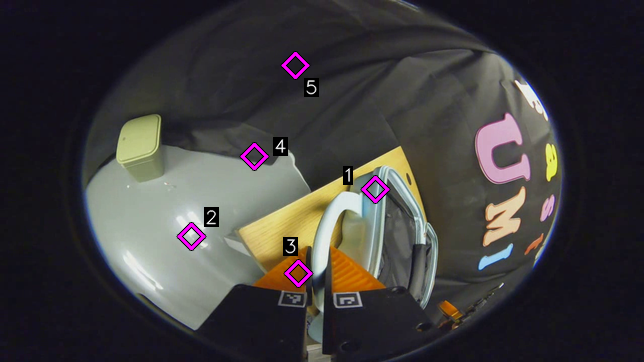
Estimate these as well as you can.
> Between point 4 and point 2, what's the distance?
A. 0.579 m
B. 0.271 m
A
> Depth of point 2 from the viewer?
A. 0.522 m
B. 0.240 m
A
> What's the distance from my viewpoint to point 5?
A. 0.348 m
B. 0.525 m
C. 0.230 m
A
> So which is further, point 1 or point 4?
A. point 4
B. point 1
A
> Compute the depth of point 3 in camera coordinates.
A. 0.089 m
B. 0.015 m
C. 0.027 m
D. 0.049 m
A
